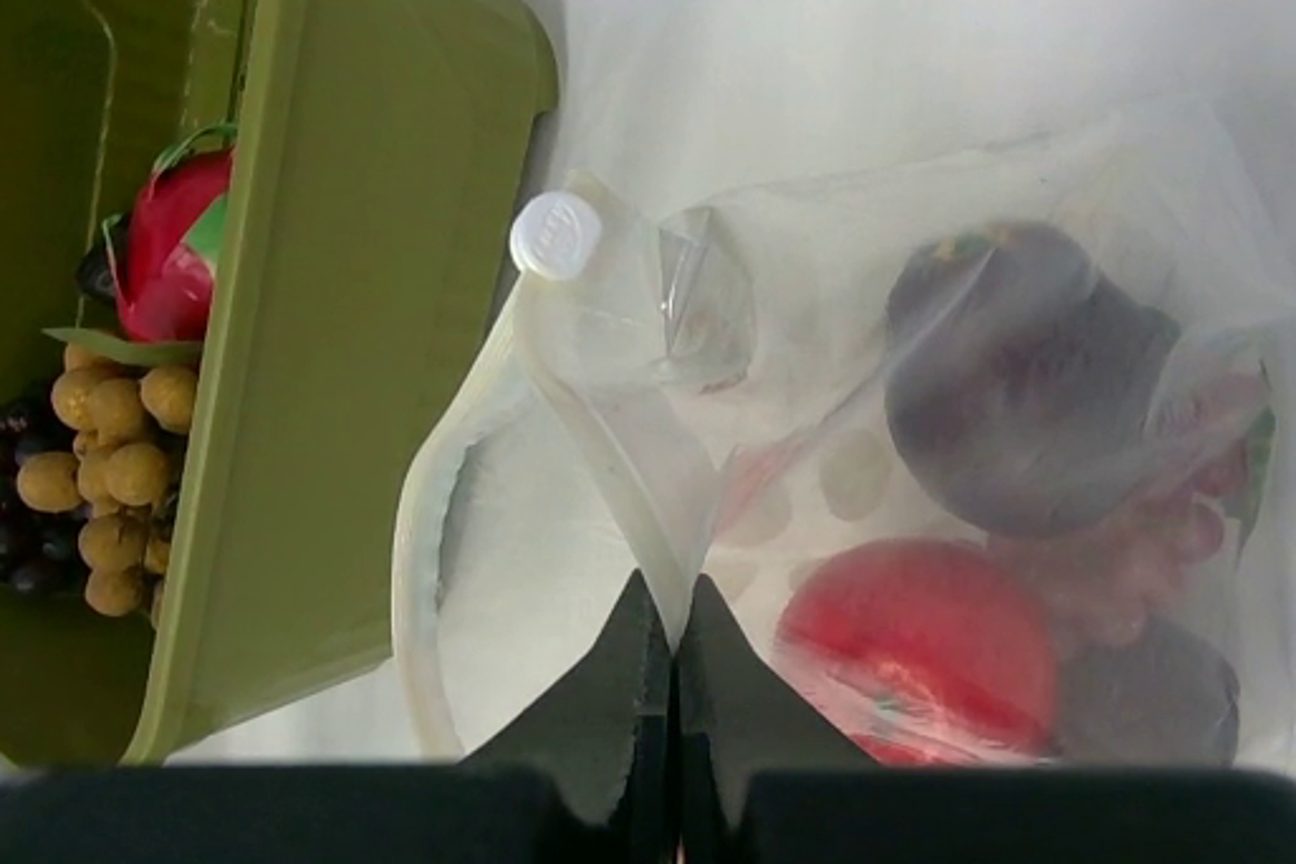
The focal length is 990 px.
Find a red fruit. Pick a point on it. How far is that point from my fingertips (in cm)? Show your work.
Where the fingertips would meet: at (672, 592), depth: about 14.9 cm
Red fruit: at (913, 640), depth: about 26.1 cm
Forward = object depth - fingertip depth = 26.1 - 14.9 = 11.2 cm
Right of the fingertips: about 6.2 cm
Down from the fingertips: about 2.7 cm
Straight-line distance = sqrt(forward^2 + right^2 + down^2) = sqrt(11.2^2 + 6.2^2 + 2.7^2) = 13.1 cm
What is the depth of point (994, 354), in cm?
30.4
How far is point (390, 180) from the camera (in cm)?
35.1
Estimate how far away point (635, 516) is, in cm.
13.9
